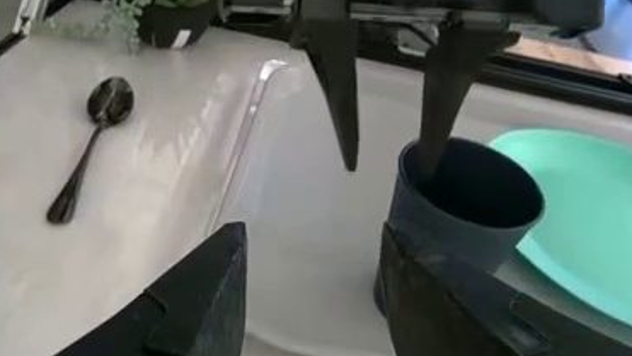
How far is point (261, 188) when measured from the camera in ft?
1.46

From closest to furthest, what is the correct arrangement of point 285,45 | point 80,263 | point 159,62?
point 80,263, point 159,62, point 285,45

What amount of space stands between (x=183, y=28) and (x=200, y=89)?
0.269 ft

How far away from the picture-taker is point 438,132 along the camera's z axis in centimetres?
28.5

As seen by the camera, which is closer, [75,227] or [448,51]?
[448,51]

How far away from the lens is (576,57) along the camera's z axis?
76.9 cm

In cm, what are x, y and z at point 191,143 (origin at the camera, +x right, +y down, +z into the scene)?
(-10.8, -3.0, 47.3)

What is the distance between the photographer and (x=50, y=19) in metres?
0.59

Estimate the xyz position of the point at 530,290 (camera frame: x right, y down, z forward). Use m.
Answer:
(0.153, 0.080, 0.415)

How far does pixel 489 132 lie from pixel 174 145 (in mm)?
323

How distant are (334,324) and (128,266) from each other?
0.453ft

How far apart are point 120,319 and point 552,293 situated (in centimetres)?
40.3

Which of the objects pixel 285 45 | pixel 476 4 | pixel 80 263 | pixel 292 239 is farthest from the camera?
pixel 285 45

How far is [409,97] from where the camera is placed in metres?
0.61

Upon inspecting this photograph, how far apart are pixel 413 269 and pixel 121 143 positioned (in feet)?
1.34

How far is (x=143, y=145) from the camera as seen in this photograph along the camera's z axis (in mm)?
458

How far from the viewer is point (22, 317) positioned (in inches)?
12.34

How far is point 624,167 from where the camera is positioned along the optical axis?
0.56 m

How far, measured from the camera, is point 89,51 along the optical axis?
0.56m

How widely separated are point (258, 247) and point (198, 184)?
0.08 metres

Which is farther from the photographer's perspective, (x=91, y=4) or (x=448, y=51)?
(x=91, y=4)

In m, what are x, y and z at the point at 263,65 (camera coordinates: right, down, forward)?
(-0.059, -0.123, 0.604)
